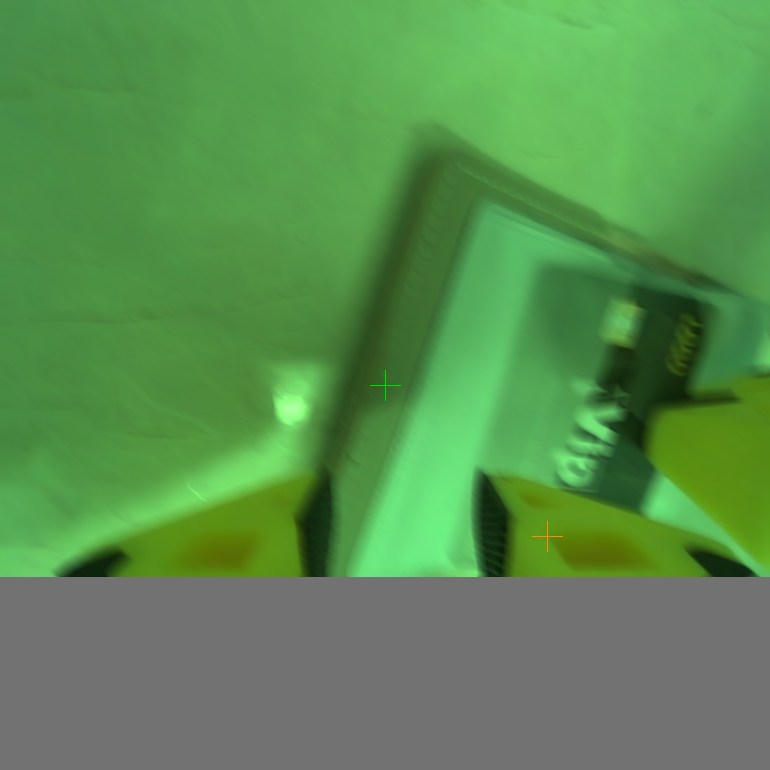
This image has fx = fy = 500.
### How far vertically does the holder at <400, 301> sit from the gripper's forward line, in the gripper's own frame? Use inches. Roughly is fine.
1 inch up

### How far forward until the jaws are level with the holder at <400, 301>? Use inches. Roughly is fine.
about 1 inch

